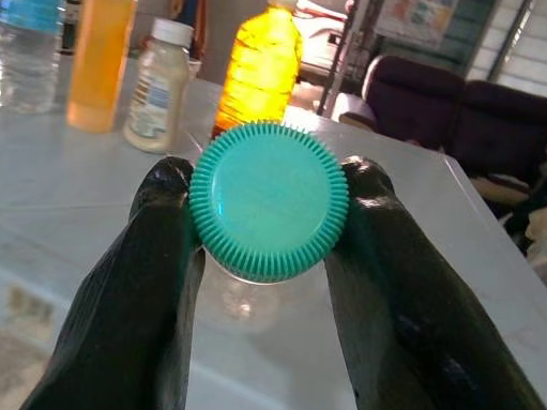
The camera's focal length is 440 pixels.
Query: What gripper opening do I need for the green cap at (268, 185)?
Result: It's about 1.2 in across.
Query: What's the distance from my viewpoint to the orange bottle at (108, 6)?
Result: It's roughly 16.9 in from the lens.
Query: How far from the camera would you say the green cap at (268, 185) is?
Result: Close to 3.3 in.
